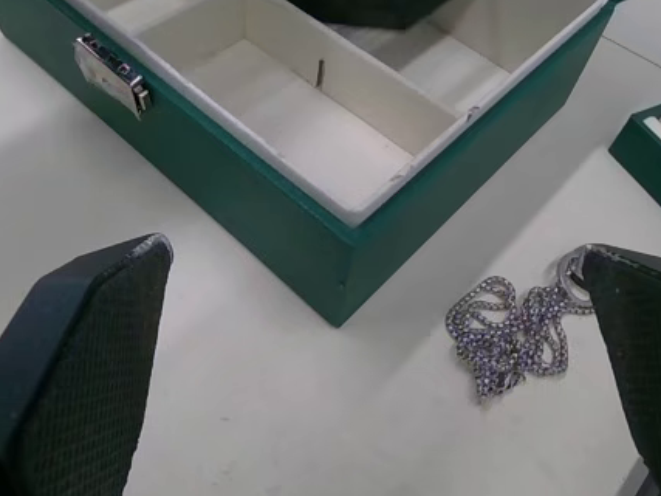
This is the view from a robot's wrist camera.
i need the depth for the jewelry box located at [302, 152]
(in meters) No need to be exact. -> Estimated at 0.26 meters.
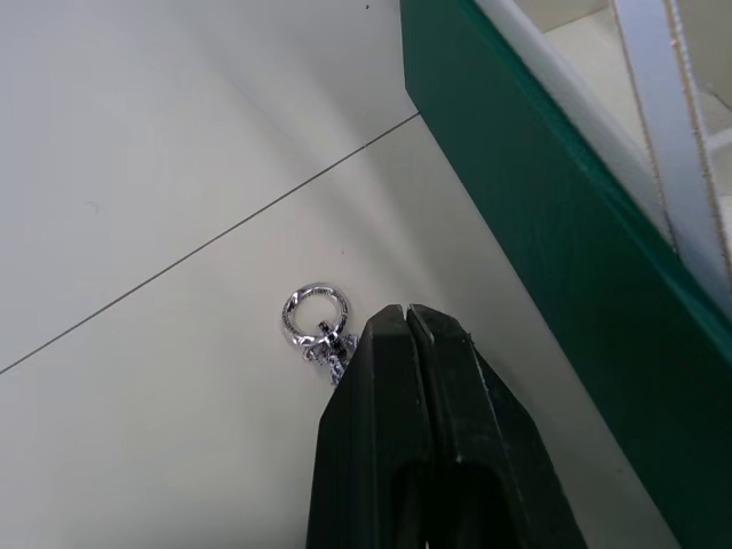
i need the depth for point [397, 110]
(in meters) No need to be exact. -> Estimated at 0.17 meters.
